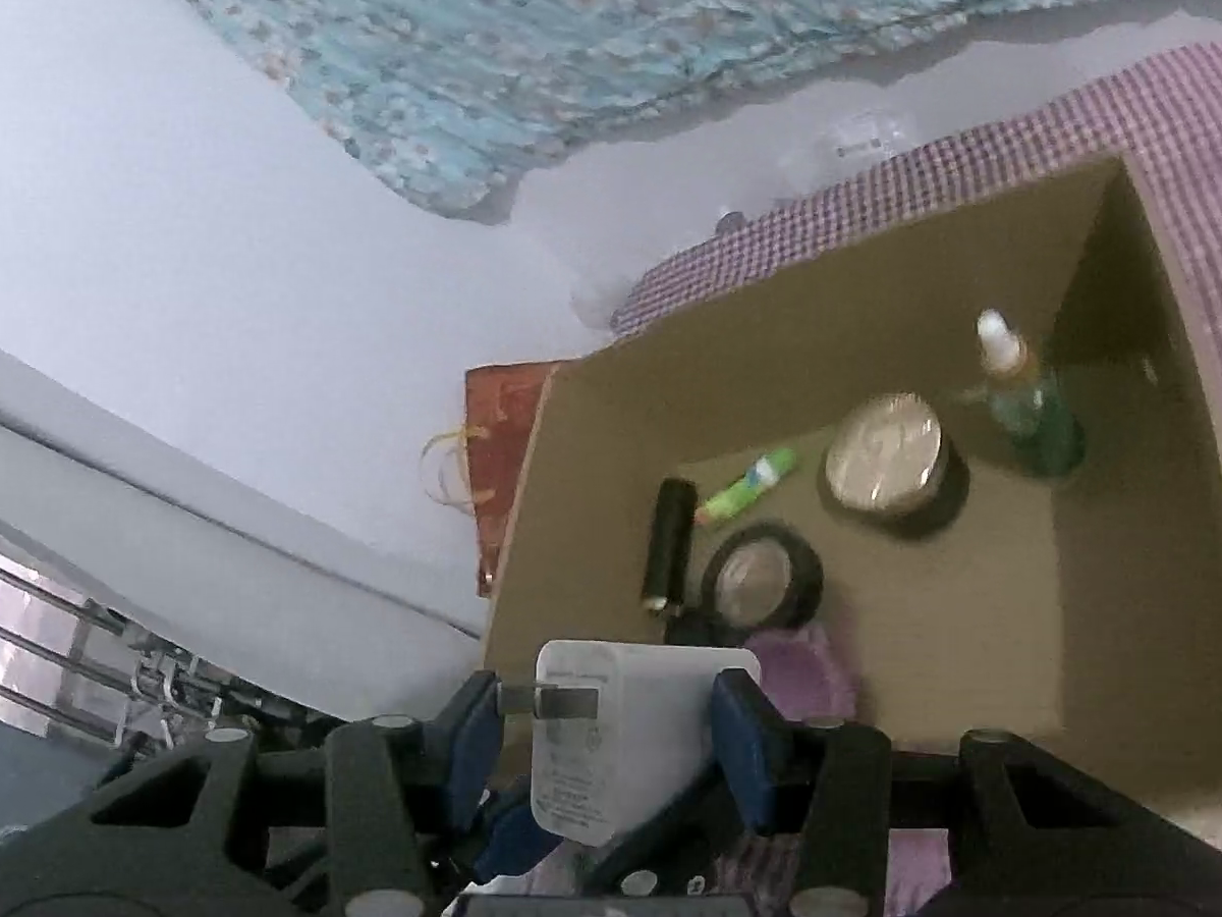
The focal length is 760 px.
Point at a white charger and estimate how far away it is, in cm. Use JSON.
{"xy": [615, 756], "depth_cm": 12.5}
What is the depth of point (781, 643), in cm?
32.6
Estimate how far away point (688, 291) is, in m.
0.527
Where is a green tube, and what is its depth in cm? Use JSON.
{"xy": [747, 481], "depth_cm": 38.9}
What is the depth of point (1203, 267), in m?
0.250
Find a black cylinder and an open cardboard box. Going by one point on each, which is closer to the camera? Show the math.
Black cylinder: pixel (671, 542), depth ≈ 41.0 cm
Open cardboard box: pixel (1155, 527), depth ≈ 23.9 cm
Depths: 23.9 < 41.0
Closer to the camera: open cardboard box
